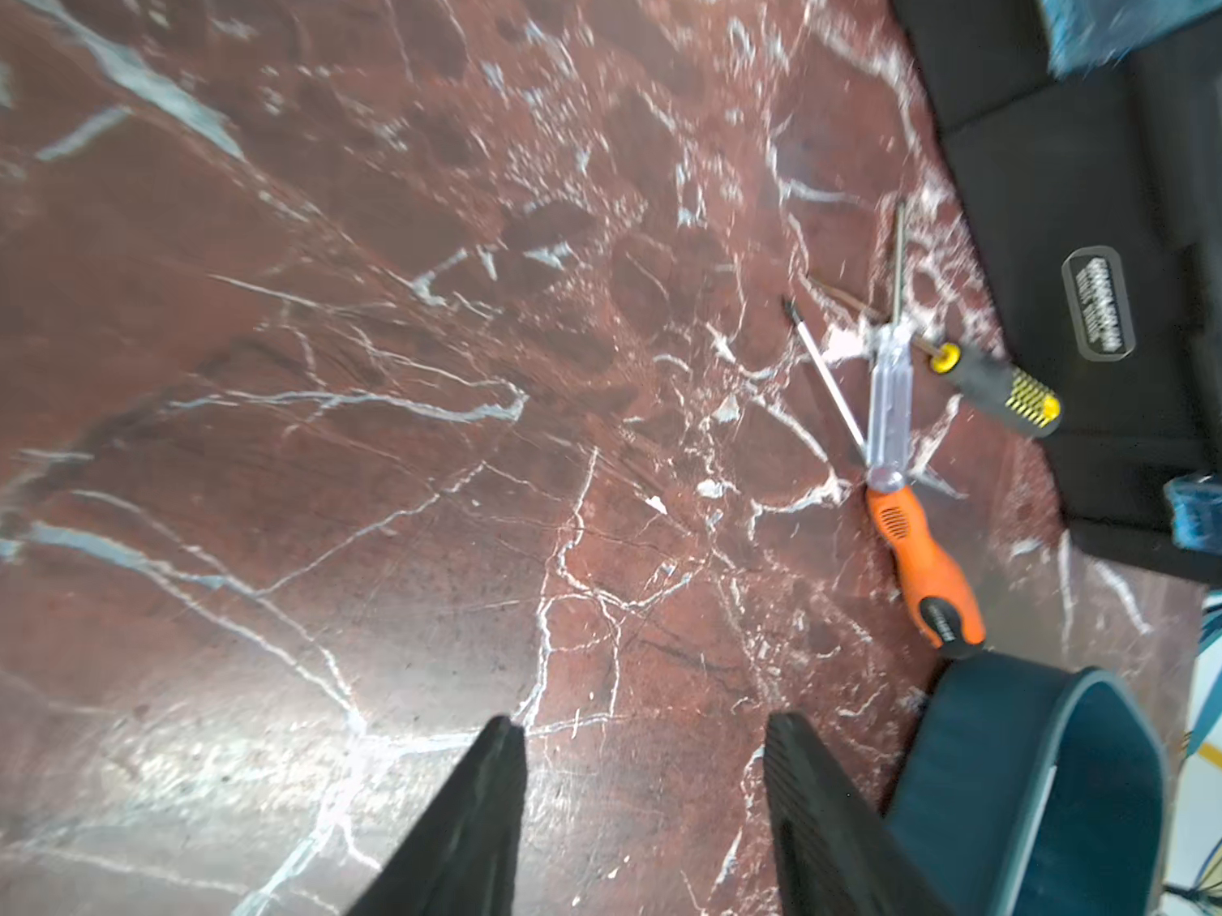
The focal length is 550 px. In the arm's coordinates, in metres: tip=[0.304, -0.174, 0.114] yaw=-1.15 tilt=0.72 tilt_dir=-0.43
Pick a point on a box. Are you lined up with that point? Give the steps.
Box: at (1028, 784)
Where the gripper would land if it went straight down: (479, 587)
Offset right in the picture ≈ 0.222 m
Offset up in the picture ≈ -0.104 m
Picture right, in the arm's axes = (cos(yaw), sin(yaw)) = (cos(-1.15), sin(-1.15)) = (0.408, -0.913)
Picture up, in the arm's axes = (-sin(yaw), cos(yaw)) = (0.913, 0.408)
Move = offset right × picture right + offset up × picture up = 0.222 × (0.408, -0.913) + (-0.104) × (0.913, 0.408) = (-0.004, -0.245) m
Target = tip + move = (0.304, -0.174) + (-0.004, -0.245) = (0.300, -0.419) m
Length of the move = √((-0.004)² + (-0.245)²) = 0.245 m
Lined up (within 0.02 m)? 0.245 ≥ 0.02, so no
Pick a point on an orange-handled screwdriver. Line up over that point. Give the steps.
Orange-handled screwdriver: at (923, 565)
Where the gripper would land if it went straight down: (479, 587)
Offset right in the picture ≈ 0.206 m
Offset up in the picture ≈ -0.018 m (as if seen from straight overhead; perspective puts the point's pixel above the landing spot)
Picture right, in the arm's axes = (cos(yaw), sin(yaw)) = (cos(-1.15), sin(-1.15)) = (0.408, -0.913)
Picture up, in the arm's axes = (-sin(yaw), cos(yaw)) = (0.913, 0.408)
Move = offset right × picture right + offset up × picture up = 0.206 × (0.408, -0.913) + (-0.018) × (0.913, 0.408) = (0.068, -0.195) m
Target = tip + move = (0.304, -0.174) + (0.068, -0.195) = (0.372, -0.369) m
Length of the move = √(0.068² + (-0.195)²) = 0.207 m
Lined up to begin with (within 0.02 m)? 0.207 ≥ 0.02, so no
